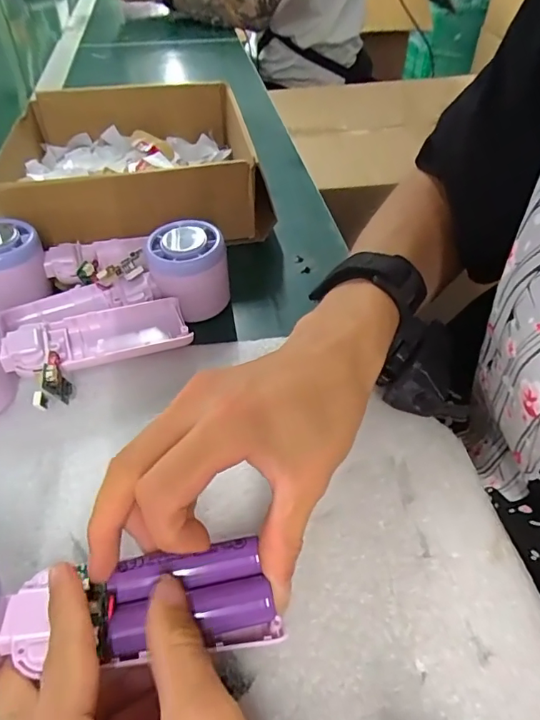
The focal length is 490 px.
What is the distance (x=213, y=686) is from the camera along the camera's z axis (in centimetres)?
15.9

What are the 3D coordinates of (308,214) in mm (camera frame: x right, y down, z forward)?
(36, -137, 464)

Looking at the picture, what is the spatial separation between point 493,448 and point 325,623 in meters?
0.145

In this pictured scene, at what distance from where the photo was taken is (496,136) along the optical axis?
0.880ft

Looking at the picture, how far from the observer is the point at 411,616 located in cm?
22.0

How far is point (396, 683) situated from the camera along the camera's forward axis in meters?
0.205

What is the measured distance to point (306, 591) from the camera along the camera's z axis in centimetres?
23.0

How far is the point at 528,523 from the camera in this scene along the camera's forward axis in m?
0.234

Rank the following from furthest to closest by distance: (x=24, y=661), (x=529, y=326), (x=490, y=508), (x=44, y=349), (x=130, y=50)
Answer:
(x=130, y=50) → (x=44, y=349) → (x=490, y=508) → (x=529, y=326) → (x=24, y=661)

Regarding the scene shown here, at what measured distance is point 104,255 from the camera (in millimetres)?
396

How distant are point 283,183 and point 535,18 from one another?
0.934 ft

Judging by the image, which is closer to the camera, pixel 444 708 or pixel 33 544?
pixel 444 708

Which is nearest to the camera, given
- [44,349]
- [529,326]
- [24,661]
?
[24,661]

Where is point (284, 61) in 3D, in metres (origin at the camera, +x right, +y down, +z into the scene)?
(0.032, -0.687, 1.126)

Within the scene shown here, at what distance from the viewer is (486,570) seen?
23.3cm

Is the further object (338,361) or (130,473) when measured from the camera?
(338,361)

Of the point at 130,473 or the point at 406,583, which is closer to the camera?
the point at 130,473

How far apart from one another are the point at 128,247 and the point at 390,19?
5.285 ft

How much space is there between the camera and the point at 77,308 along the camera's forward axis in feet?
1.154

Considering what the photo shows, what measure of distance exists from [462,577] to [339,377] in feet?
0.359

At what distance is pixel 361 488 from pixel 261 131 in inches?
19.38

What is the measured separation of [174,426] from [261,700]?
117 mm

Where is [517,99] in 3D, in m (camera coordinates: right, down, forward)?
(0.125, -0.132, 0.251)
